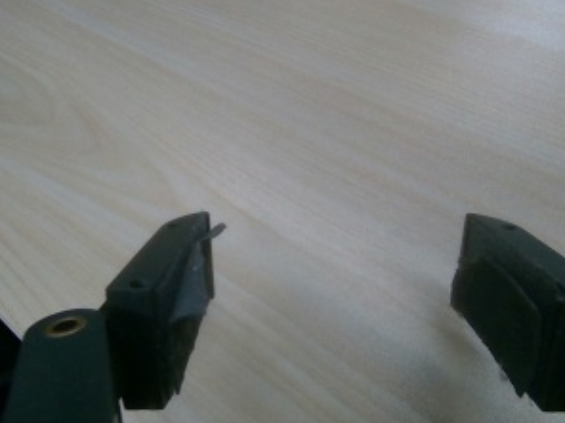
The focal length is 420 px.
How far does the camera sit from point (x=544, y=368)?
Approx. 7 centimeters
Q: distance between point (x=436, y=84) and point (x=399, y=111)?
Approx. 2 centimeters
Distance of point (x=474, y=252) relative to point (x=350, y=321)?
Approx. 5 centimeters
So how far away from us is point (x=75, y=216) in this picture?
Approx. 15 centimeters
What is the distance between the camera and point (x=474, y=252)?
Approx. 9 centimeters
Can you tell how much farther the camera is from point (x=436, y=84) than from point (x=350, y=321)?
Approx. 3 centimeters
